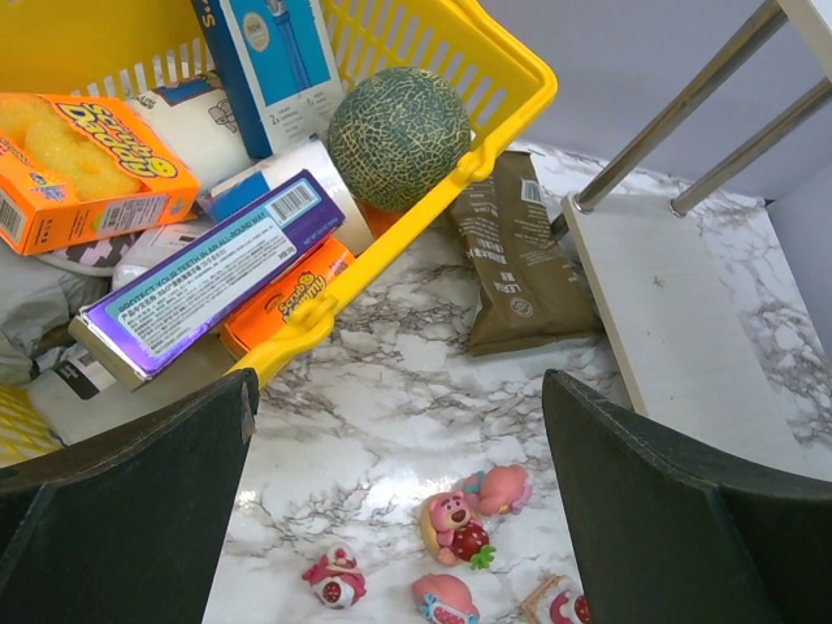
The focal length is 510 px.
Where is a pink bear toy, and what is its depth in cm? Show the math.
Location: (501, 490)
Edge pixels: (465, 496), (532, 486)
Size in the image = sqrt((532 - 465)^2 + (496 - 486)^2) = 68 px
Real size ≈ 6.2 cm
Depth = focal length * real size / size in the image = 510 * 6.2 / 68 = 46.5 cm
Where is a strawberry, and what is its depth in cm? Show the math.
Location: (472, 546)
Edge pixels: (455, 531), (492, 559)
Size in the image = sqrt((492 - 455)^2 + (559 - 531)^2) = 46 px
Real size ≈ 3.8 cm
Depth = focal length * real size / size in the image = 510 * 3.8 / 46 = 42.1 cm
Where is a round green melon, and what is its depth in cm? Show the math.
Location: (399, 130)
Edge pixels: (346, 181), (450, 87)
Size in the image = sqrt((450 - 346)^2 + (181 - 87)^2) = 140 px
Real size ≈ 11.1 cm
Depth = focal length * real size / size in the image = 510 * 11.1 / 140 = 40.4 cm
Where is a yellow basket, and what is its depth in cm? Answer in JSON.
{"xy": [96, 46], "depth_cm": 39.5}
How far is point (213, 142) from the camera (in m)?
0.440
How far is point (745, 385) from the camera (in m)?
0.585
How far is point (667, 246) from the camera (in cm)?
64.1
